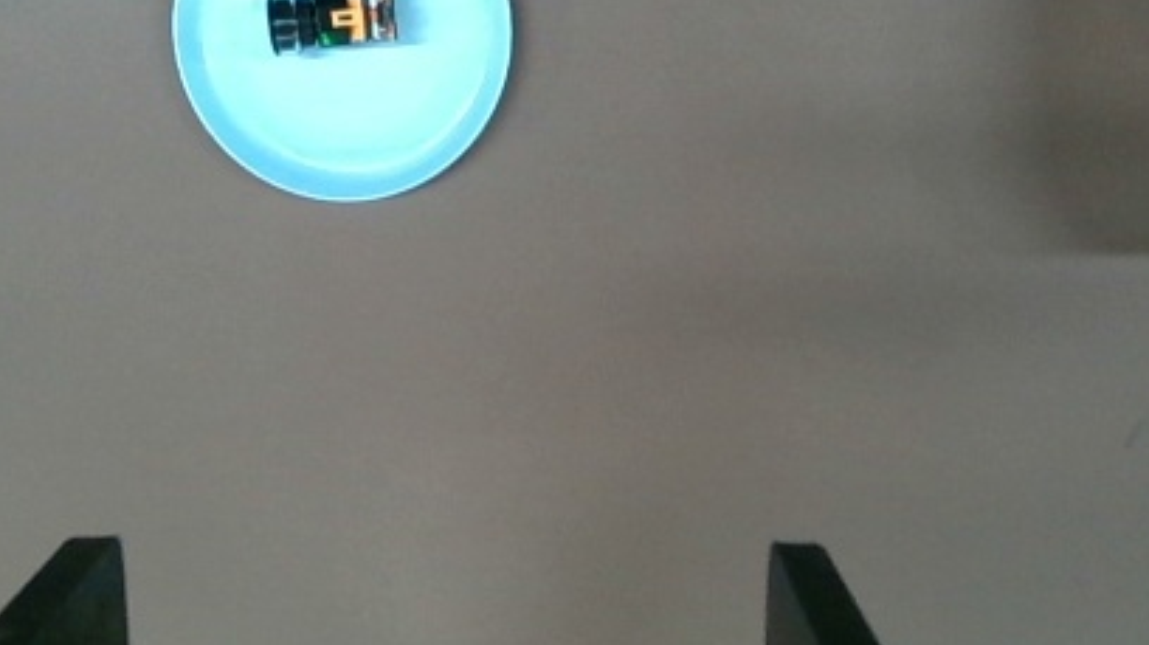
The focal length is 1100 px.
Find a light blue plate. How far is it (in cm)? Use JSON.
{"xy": [359, 122], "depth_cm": 61.1}
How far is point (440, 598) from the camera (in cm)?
67.1
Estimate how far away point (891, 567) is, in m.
0.653
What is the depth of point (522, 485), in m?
0.654
